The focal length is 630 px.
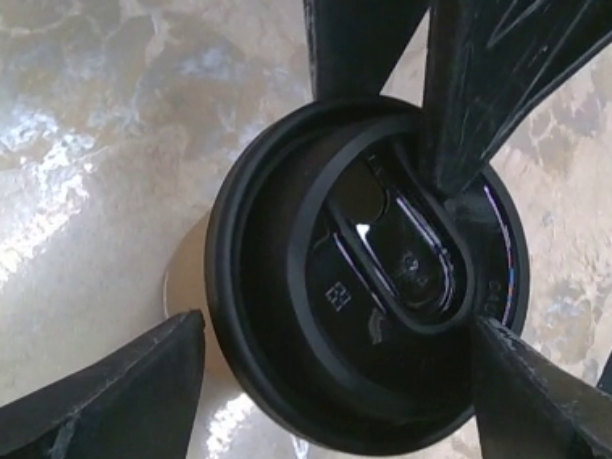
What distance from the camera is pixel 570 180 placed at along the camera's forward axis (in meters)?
0.33

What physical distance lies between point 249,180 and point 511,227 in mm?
68

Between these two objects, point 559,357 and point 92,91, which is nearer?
point 92,91

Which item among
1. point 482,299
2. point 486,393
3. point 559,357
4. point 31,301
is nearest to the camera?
point 486,393

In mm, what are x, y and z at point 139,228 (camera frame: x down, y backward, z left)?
(0, -233, 59)

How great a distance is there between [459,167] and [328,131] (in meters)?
0.03

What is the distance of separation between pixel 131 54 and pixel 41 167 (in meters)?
0.06

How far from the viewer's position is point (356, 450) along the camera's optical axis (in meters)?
0.14

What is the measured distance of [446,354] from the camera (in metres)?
0.14

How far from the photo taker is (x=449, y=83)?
13.1 centimetres

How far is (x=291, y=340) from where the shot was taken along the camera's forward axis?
0.427 feet

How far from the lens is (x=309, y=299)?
0.441 ft

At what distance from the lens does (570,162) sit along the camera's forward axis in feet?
1.08

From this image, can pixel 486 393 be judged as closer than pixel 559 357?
Yes

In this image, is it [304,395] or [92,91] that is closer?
[304,395]

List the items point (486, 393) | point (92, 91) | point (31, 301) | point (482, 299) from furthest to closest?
point (92, 91), point (31, 301), point (482, 299), point (486, 393)

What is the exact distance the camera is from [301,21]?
0.909ft

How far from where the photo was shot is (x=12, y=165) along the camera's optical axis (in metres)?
0.22

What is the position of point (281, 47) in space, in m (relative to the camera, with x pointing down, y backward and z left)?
(-0.078, -0.271, 0.010)

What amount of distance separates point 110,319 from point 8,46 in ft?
0.33

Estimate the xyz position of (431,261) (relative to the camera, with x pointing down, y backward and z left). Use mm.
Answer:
(8, -148, -30)

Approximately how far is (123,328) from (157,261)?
2.6 centimetres
